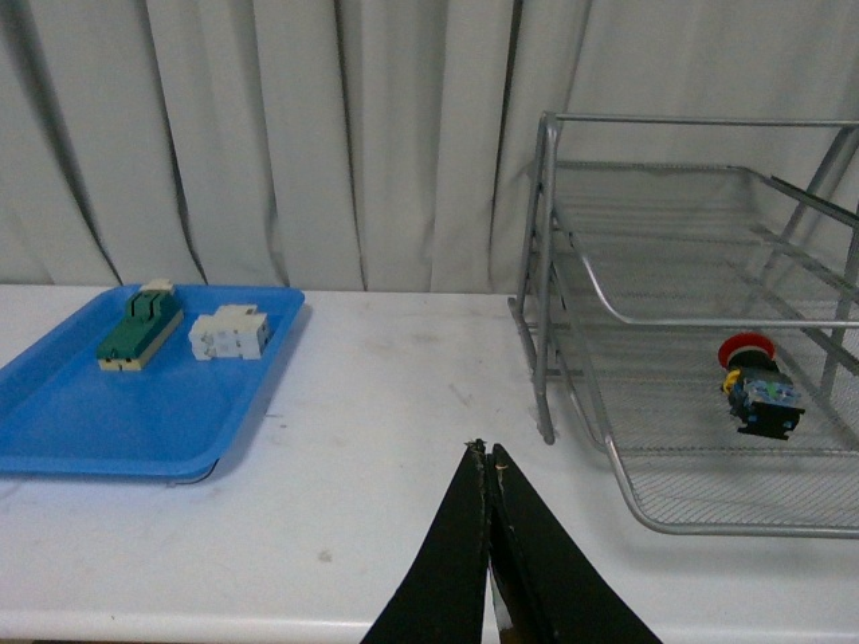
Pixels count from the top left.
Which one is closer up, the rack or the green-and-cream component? The rack.
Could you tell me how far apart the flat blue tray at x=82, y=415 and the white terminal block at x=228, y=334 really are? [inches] 6.1 inches.
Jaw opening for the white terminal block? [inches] 3.3 inches.
